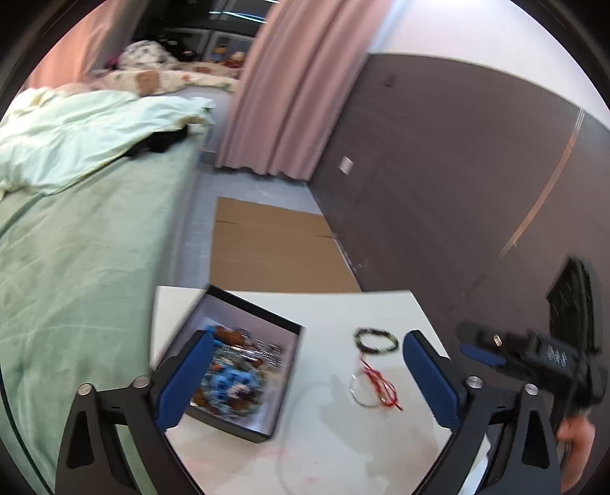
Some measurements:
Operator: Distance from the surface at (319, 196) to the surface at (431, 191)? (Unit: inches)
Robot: I get 35.4 inches.
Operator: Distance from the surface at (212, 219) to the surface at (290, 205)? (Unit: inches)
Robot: I get 21.5 inches.
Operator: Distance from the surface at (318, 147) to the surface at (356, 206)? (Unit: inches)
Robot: I get 24.4 inches.
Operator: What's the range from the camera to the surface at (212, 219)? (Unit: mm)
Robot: Roughly 1071 millimetres.
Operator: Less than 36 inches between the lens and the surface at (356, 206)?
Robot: no
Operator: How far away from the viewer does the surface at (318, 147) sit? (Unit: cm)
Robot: Approximately 150.1 centimetres.
